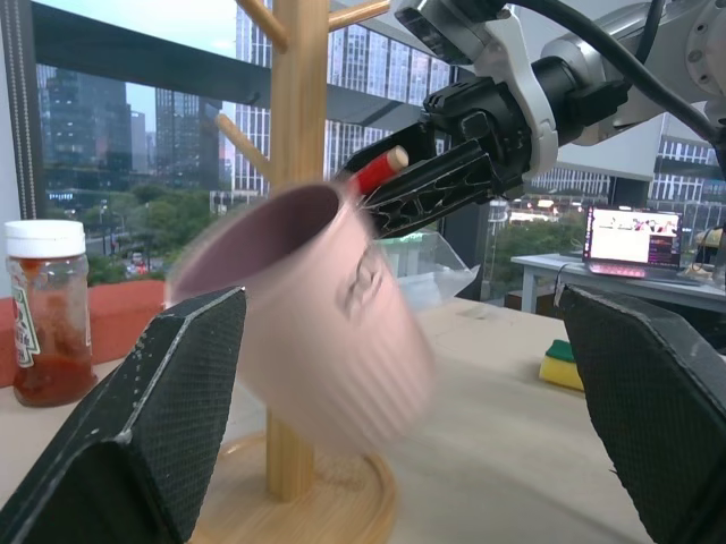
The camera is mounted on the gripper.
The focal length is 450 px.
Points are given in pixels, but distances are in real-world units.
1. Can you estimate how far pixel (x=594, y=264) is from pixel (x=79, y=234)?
about 1.372 m
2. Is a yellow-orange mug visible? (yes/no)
no
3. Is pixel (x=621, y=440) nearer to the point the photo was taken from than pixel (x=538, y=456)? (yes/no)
yes
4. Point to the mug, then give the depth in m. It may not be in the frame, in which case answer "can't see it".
(x=319, y=307), 0.152 m
